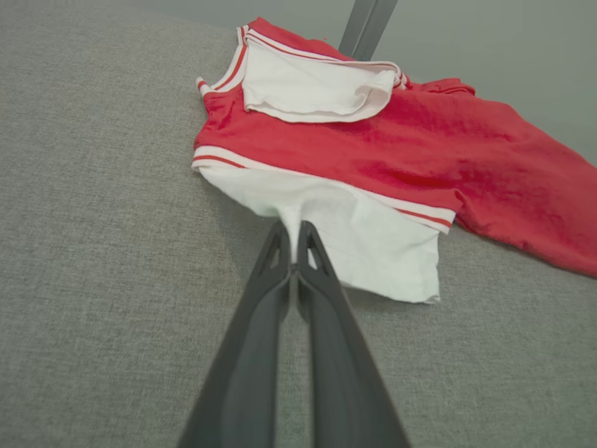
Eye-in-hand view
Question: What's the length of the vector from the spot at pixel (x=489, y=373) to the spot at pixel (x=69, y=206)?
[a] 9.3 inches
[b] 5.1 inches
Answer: a

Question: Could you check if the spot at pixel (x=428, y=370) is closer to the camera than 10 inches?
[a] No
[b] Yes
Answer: b

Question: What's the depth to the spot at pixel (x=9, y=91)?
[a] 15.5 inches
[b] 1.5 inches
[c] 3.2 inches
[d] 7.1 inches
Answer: d

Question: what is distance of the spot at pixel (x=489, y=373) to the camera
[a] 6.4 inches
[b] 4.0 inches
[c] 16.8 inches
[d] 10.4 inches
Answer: a

